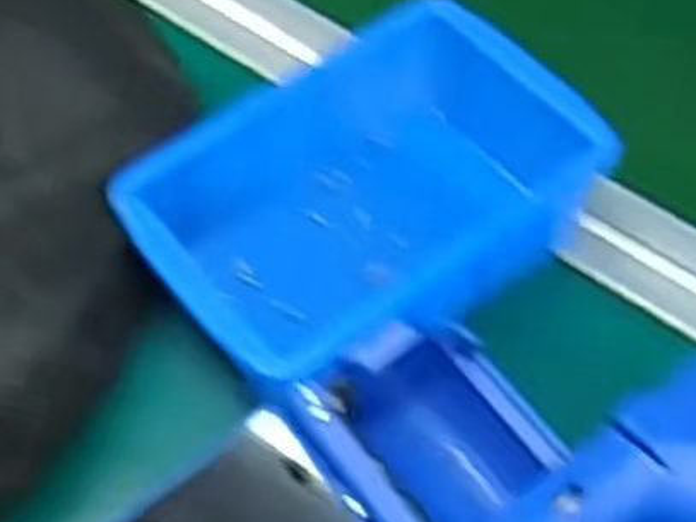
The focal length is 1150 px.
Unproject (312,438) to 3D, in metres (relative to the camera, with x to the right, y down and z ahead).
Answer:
(-0.011, 0.052, 0.335)

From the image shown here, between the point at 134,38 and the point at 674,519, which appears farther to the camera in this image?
the point at 134,38

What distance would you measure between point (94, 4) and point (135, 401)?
0.152 metres

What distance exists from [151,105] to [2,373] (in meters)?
0.114

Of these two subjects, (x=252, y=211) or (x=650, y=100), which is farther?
(x=650, y=100)

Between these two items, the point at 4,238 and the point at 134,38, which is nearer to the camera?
the point at 4,238

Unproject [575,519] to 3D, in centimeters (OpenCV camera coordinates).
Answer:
(5.7, 6.5, 29.0)

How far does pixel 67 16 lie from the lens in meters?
0.420

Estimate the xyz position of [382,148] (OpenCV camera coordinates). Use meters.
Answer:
(0.013, -0.042, 0.434)

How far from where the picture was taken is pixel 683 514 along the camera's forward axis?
0.939 feet

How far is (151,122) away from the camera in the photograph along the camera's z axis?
402 mm

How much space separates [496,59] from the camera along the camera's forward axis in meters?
0.405

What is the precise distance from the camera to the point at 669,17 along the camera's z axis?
2.787 ft

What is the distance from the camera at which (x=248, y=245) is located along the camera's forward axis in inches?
16.35

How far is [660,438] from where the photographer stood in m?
0.297

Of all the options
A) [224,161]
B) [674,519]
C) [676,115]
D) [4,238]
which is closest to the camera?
[674,519]

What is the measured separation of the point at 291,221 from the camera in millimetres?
422

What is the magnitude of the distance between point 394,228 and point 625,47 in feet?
1.678

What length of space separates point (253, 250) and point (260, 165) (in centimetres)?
3.1

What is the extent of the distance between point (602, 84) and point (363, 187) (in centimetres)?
50.4

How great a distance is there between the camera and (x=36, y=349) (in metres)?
0.349

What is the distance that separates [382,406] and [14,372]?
119mm

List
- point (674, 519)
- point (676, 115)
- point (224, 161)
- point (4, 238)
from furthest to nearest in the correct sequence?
point (676, 115) → point (224, 161) → point (4, 238) → point (674, 519)
